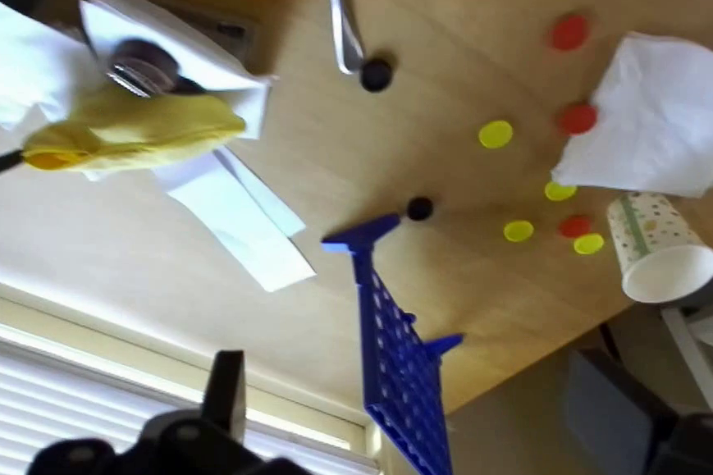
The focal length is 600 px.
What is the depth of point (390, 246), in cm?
75.3
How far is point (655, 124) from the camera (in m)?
0.60
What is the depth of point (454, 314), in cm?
85.1
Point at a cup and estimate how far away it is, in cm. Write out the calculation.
Location: (658, 240)
Edges: (653, 194), (676, 300)
Size in pixels = sqrt((676 - 653)^2 + (300 - 194)^2) = 108 px
Actual size ≈ 11.7 cm
Depth = focal length * actual size / size in pixels = 600 * 11.7 / 108 = 65.0 cm
